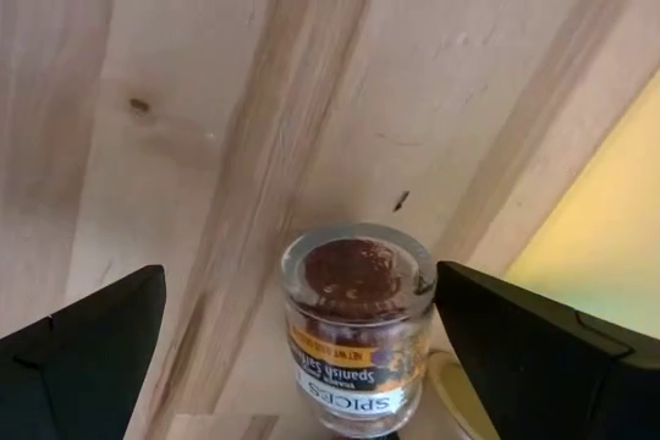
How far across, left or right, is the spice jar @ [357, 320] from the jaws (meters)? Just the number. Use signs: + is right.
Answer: 0.010
